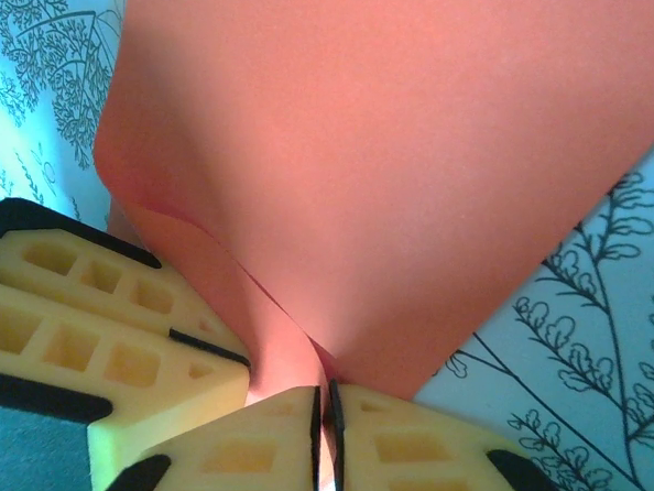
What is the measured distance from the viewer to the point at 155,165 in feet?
0.341

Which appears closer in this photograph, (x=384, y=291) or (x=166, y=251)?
(x=384, y=291)

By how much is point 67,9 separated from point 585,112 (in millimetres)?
123

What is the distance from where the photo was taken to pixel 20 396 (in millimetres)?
67

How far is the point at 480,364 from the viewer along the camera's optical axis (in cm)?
7.0

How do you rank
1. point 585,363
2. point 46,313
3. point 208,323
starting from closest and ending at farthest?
point 585,363 → point 46,313 → point 208,323

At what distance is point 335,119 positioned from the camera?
0.235ft

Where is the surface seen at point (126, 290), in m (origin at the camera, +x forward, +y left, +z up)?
(0.100, 0.047, -0.010)

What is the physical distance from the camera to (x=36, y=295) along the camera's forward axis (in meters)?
0.085

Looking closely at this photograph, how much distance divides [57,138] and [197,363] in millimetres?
94

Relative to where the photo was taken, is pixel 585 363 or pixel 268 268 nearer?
pixel 585 363

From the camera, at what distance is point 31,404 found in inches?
2.66

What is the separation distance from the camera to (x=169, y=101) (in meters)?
0.096

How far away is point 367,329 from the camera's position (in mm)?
81

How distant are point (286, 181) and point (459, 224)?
0.034 m

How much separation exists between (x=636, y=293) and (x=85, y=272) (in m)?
0.105

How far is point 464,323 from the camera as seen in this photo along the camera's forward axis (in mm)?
69

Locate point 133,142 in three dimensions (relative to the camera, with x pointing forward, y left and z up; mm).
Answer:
(106, 48, 26)

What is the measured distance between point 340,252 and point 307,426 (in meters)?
0.030

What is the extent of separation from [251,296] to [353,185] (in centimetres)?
4.0

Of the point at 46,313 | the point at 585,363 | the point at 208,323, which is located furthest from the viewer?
the point at 208,323

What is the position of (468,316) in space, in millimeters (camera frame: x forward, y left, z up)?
(69, -23, -11)
